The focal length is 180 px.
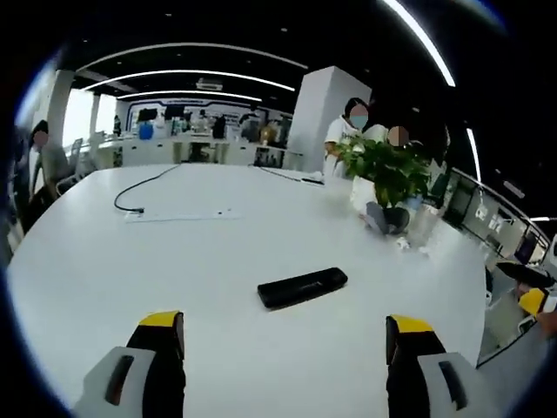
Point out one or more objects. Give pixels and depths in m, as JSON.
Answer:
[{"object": "slim black plastic remote control", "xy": [302, 287], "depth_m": 0.257}]

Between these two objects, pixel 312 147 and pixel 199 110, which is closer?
pixel 312 147

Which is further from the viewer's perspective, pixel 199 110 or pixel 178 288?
pixel 199 110

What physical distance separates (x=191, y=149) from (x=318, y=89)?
266.0 centimetres

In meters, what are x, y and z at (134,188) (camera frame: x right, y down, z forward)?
(-0.507, -0.115, 0.439)

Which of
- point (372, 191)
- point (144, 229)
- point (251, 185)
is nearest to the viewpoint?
point (144, 229)

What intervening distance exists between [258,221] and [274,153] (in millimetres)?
2785

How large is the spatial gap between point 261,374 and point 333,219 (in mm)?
467

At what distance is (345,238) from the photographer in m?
0.450

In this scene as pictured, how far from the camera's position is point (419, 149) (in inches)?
19.76

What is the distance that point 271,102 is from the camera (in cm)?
459.0

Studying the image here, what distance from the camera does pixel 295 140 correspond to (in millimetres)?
3295

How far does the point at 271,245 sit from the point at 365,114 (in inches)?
59.26

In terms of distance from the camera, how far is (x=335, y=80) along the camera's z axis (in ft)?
7.536

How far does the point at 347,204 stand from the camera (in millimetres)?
720

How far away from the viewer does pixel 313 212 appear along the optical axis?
55.3cm

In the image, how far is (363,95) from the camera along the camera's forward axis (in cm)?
257.8

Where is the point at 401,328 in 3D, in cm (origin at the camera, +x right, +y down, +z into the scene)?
(6.2, 5.8, 7.5)
